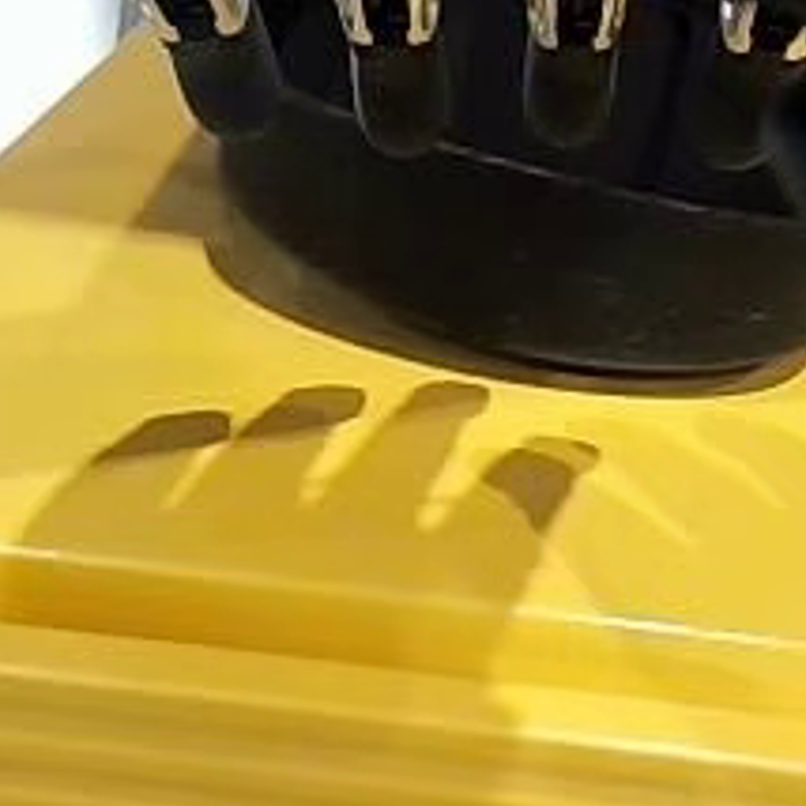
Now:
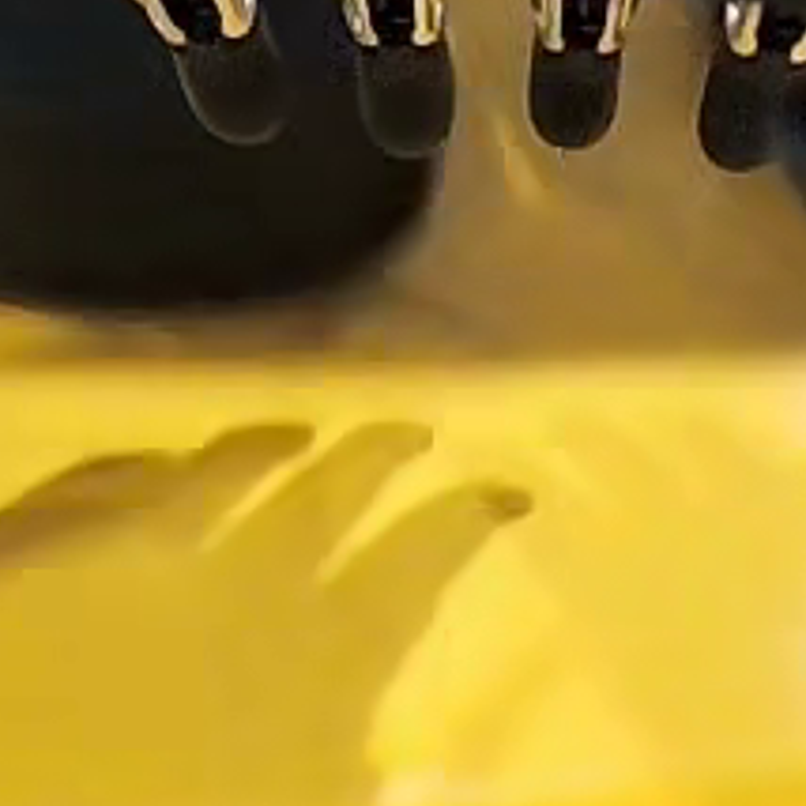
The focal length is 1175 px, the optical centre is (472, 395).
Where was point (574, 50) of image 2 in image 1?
on the gripper
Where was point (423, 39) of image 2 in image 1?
on the gripper
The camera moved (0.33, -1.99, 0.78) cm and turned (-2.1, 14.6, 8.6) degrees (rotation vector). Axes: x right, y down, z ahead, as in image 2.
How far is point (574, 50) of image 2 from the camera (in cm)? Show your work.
Same point in image 1: it moves with the camera, so can't triangulate
Depth by eye ≈ 17.2 cm
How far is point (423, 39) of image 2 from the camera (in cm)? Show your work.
Same point in image 1: it moves with the camera, so can't triangulate
Depth by eye ≈ 17.2 cm
